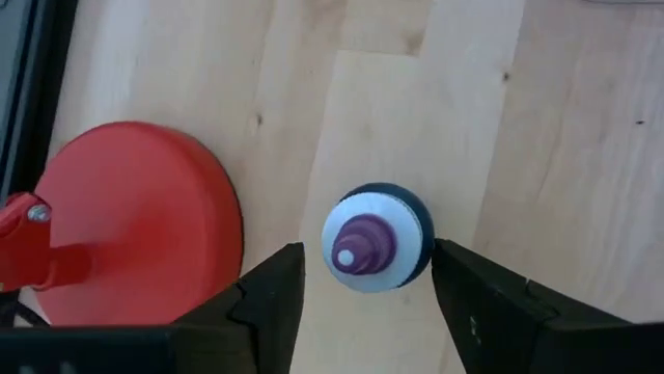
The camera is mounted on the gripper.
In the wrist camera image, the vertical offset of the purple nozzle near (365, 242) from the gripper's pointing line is 12 mm up.
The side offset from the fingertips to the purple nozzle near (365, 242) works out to 2 mm left.
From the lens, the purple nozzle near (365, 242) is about 88 mm away.
